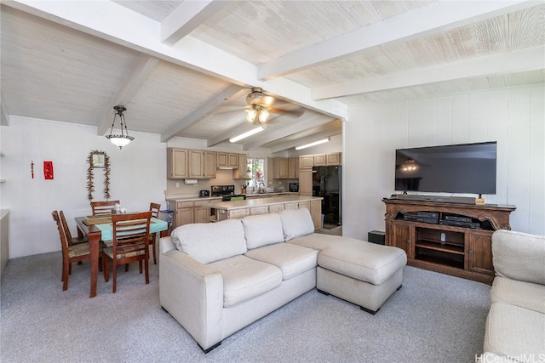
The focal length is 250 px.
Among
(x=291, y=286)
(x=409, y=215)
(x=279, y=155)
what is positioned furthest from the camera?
(x=279, y=155)

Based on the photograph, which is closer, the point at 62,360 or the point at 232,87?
the point at 62,360

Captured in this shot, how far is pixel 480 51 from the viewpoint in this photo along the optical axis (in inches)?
107

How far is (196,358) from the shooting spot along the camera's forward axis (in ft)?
6.05

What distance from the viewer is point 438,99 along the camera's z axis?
3961 millimetres

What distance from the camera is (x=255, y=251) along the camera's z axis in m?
2.93

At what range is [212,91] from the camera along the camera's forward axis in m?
3.87

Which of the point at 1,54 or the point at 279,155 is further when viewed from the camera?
the point at 279,155

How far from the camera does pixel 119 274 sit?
11.4 ft

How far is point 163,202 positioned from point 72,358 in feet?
14.6

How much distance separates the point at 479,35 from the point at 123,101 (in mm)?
4528

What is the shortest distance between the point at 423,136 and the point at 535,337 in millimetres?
3374

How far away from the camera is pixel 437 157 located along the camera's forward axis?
367 cm

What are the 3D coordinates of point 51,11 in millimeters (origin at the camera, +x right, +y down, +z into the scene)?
(-1592, -1227, 1778)

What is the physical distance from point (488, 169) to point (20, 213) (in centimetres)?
737

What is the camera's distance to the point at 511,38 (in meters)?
2.47

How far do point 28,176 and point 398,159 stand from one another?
6.39 m

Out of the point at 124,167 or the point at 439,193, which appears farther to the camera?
the point at 124,167

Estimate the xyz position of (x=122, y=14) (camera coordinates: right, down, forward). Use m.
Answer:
(-1.27, -1.41, 2.08)

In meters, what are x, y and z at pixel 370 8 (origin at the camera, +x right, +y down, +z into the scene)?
(0.82, -1.46, 2.08)

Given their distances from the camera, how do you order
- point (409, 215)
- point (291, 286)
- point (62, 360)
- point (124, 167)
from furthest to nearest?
point (124, 167) → point (409, 215) → point (291, 286) → point (62, 360)

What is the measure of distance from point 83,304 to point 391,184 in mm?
4734

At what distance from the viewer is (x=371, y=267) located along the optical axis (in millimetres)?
2369
